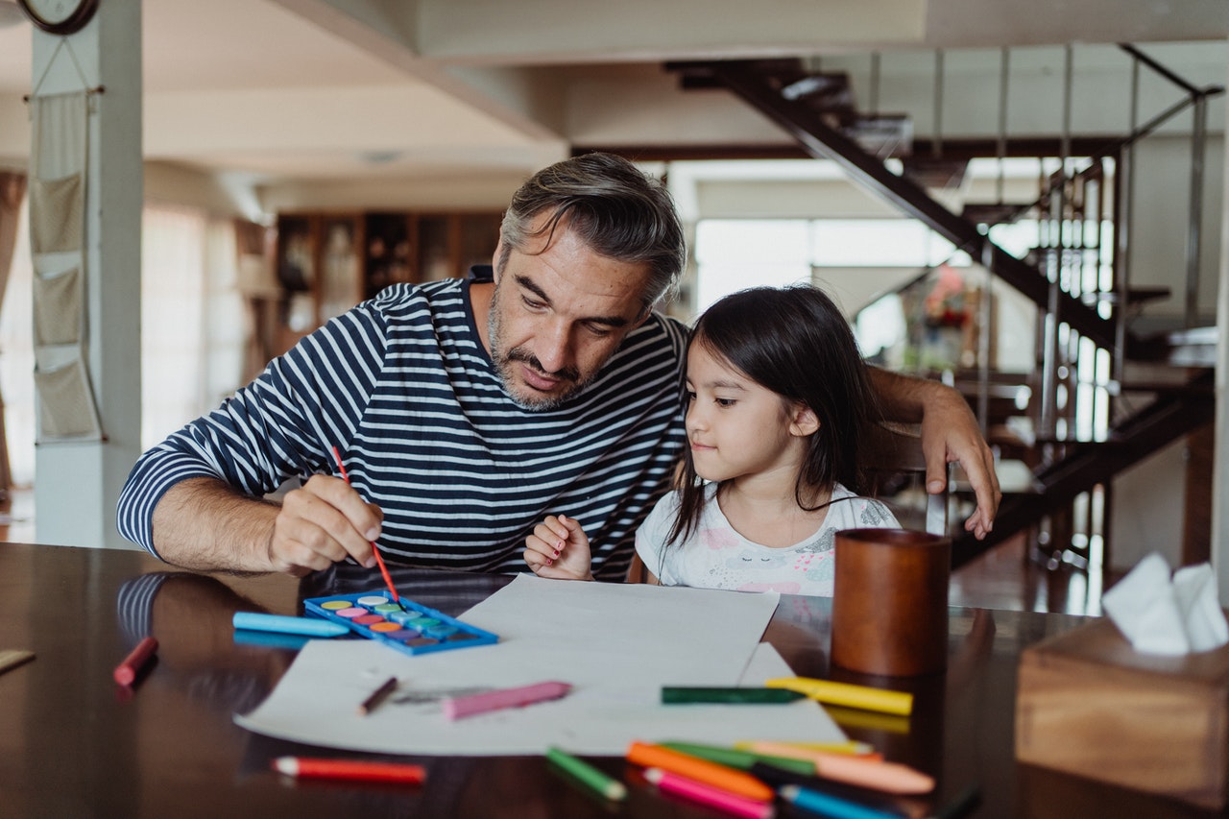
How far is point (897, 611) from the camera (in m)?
0.824
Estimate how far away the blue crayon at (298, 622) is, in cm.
93.4
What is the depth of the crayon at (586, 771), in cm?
60.7
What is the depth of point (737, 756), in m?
0.623
